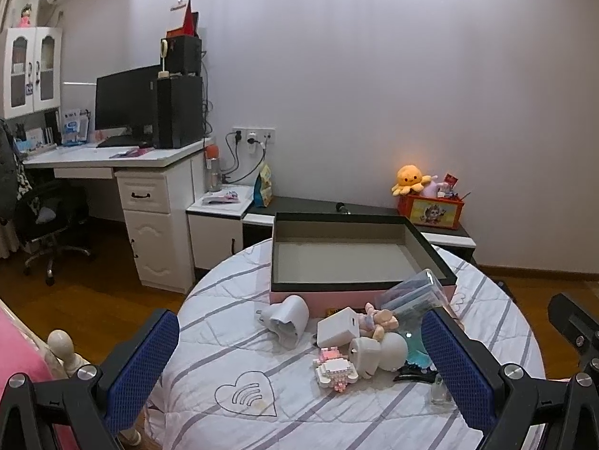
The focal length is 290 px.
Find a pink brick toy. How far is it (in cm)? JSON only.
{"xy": [336, 371], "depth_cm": 28.7}
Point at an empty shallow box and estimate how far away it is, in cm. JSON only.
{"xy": [343, 255], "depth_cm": 55.1}
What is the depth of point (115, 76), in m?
1.37
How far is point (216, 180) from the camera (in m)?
1.60
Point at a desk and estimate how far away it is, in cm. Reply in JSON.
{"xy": [124, 160], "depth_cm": 116.4}
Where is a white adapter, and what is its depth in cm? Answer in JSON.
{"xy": [288, 317], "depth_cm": 34.0}
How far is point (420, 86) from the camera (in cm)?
135.2
